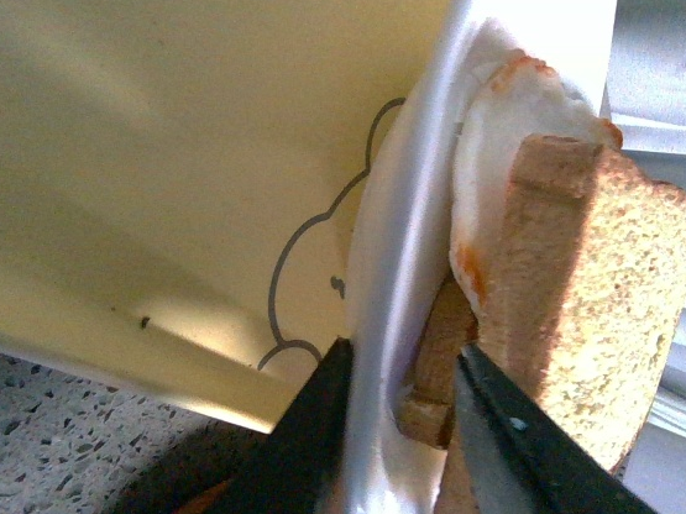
How far from the camera would you say the pale filling at x=509, y=160 is? -> 110 millimeters
The surface at x=42, y=219 — depth? -> 74 millimeters
How far is the surface at x=52, y=41 from where the picture was taken? -> 71 millimeters
For this image, determine the depth of the surface at x=331, y=360. -> 90 millimeters
The surface at x=671, y=252: more than 200 millimeters from the lens or not? Yes or no? -> no
Taking depth into account, what's the distance between the surface at x=331, y=360 and the pale filling at x=509, y=160? -> 61 millimeters
